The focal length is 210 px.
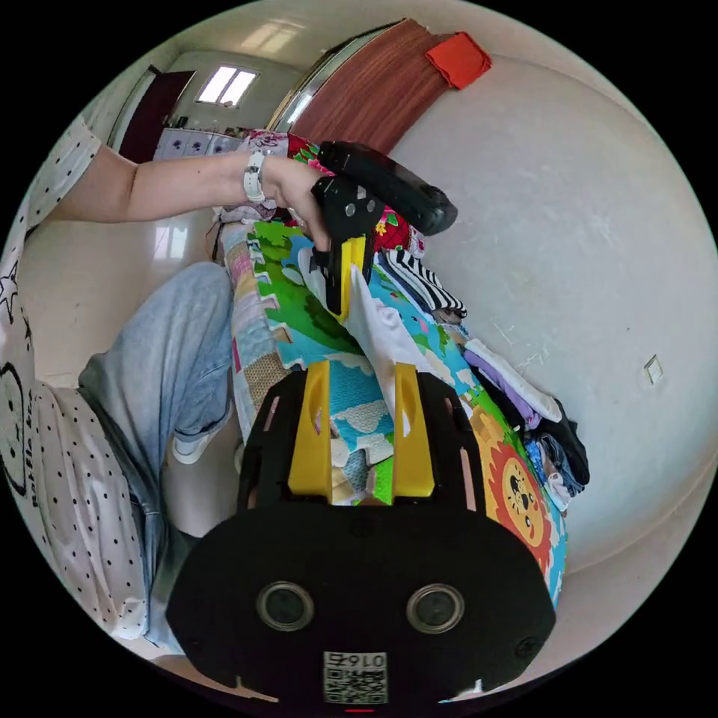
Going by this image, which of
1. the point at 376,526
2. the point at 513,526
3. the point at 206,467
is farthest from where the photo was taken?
the point at 206,467

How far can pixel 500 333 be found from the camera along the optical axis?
106.6cm

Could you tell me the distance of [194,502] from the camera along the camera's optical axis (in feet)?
1.703

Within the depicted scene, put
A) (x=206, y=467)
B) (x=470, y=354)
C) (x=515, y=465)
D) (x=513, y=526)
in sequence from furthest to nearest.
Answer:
(x=470, y=354) → (x=206, y=467) → (x=515, y=465) → (x=513, y=526)

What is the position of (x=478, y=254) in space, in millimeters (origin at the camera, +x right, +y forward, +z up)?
(717, 1077, 676)

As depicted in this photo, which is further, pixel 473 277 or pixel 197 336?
pixel 473 277

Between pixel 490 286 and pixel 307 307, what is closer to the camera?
pixel 307 307

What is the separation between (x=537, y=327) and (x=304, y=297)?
1197mm

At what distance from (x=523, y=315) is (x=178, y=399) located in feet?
4.878

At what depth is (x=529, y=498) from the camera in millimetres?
465

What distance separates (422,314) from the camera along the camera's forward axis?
881 millimetres

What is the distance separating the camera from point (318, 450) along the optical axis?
0.231 ft

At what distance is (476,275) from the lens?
3.652 ft

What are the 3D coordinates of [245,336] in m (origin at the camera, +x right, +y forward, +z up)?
(-0.222, 0.368, 0.054)

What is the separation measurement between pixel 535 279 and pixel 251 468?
54.82 inches

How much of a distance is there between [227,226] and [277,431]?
85.9cm

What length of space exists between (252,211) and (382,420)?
0.767 metres

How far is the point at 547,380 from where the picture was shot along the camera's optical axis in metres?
0.902

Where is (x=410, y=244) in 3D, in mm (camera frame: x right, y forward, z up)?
(290, 1118, 717)

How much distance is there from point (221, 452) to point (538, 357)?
161.2cm

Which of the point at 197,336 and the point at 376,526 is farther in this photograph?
the point at 197,336

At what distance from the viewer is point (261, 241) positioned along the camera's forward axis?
1.723 ft

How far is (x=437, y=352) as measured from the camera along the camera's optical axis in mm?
714
